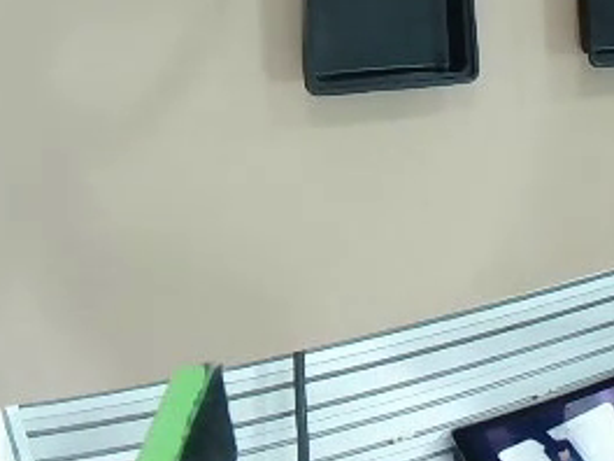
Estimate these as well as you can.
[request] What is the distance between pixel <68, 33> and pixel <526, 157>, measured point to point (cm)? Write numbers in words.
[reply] Thirty-eight centimetres
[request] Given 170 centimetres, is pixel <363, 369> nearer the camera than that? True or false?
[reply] True
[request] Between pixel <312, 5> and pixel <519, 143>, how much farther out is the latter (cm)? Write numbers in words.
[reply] Nine centimetres
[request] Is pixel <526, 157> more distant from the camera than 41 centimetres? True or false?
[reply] True
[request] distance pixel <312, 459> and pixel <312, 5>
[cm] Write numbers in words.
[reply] Forty-six centimetres
